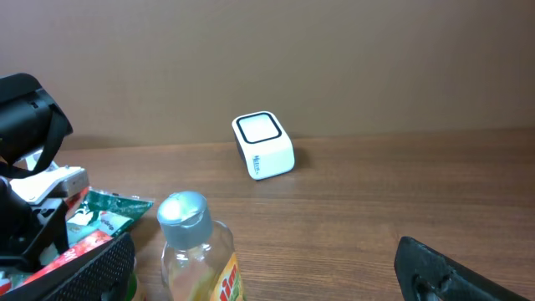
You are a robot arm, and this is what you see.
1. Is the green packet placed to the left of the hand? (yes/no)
yes
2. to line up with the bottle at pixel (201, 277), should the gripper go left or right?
left
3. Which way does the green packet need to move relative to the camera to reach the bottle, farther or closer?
closer
